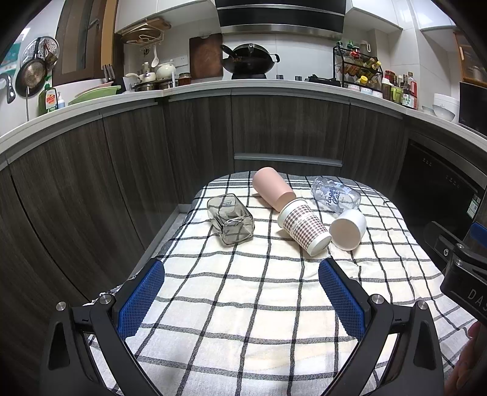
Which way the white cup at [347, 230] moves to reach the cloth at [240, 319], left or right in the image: left.
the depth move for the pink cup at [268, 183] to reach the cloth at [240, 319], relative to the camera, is closer
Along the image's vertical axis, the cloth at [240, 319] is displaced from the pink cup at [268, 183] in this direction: down.
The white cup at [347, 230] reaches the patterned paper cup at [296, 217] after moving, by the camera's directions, 10 centimetres to the left, 2 centimetres up and 2 centimetres forward.
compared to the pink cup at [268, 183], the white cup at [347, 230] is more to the right in this shot.
